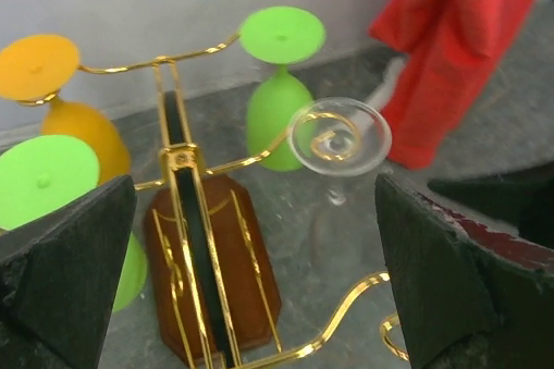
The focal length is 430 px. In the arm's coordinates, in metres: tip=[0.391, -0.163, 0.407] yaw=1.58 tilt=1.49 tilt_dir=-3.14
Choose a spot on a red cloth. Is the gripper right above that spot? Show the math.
Red cloth: pixel (462, 5)
Where the gripper would land: (264, 341)
Gap right in the image ≈ 0.167 m
Gap up in the image ≈ 0.202 m
Image right, in the arm's axes = (cos(yaw), sin(yaw)) = (cos(1.58), sin(1.58)) = (-0.009, 1.000)
Image up, in the arm's axes = (-sin(yaw), cos(yaw)) = (-1.000, -0.009)
Move = gap right * image right + gap up * image up = 0.167 * (-0.009, 1.000) + 0.202 * (-1.000, -0.009) = (-0.204, 0.165) m
New position = tip + move = (0.391, -0.163) + (-0.204, 0.165) = (0.187, 0.002) m
Distance to move = sqrt((-0.204)^2 + 0.165^2) = 0.262 m
Lined up (within 0.02 m)? 0.262 >= 0.02, so no
